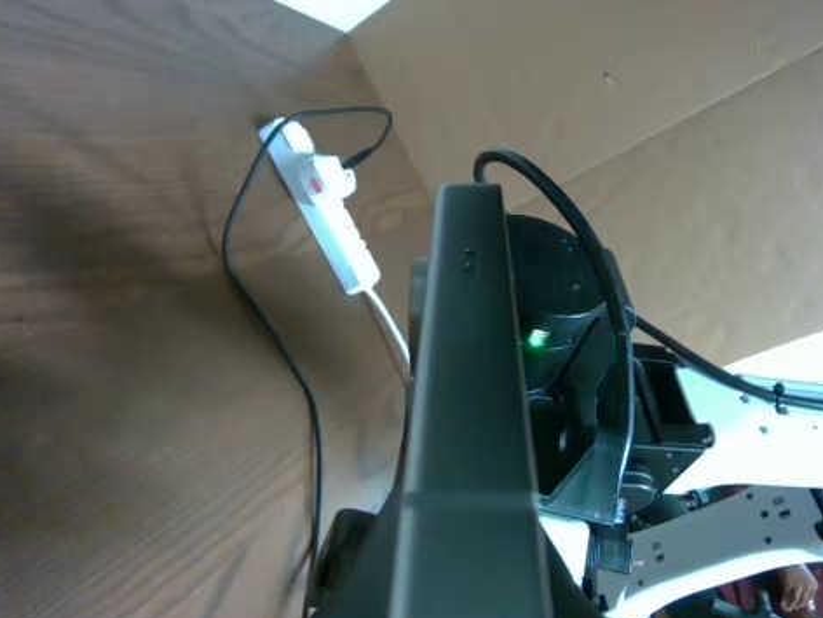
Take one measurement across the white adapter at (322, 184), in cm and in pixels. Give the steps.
Physical span ≈ 19.5 cm
Endpoints: (288, 123), (376, 279)
Span in the image = √((376 - 288)² + (279 - 123)²) = 179 px
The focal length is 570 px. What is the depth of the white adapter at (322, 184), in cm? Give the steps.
Distance = focal length · physical span / span in the image = 570 · 19.5 / 179 = 62.1 cm
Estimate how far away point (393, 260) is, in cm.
78.6
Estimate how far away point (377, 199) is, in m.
0.819
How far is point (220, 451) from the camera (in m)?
0.399
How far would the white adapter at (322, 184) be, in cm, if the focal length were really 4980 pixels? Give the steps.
Distance = focal length · physical span / span in the image = 4980 · 19.5 / 179 = 542.5 cm
